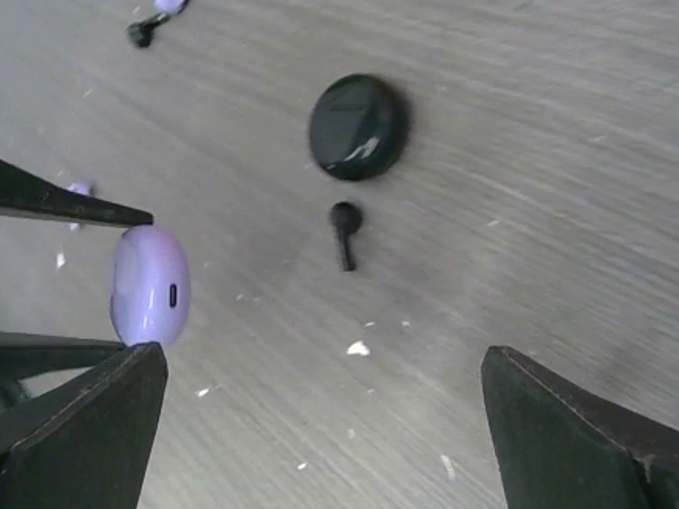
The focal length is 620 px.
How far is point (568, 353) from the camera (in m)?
0.219
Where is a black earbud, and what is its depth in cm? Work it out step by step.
Location: (347, 214)
Opposite edges: (346, 202), (346, 270)
Size in the image = 270 − 202 = 68 px
Real size ≈ 3.1 cm
Distance = focal length × real size / size in the image = 620 × 3.1 / 68 = 28.3 cm
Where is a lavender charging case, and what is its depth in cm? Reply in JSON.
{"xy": [149, 300], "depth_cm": 22.0}
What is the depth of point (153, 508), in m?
0.351
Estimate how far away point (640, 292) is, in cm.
20.7
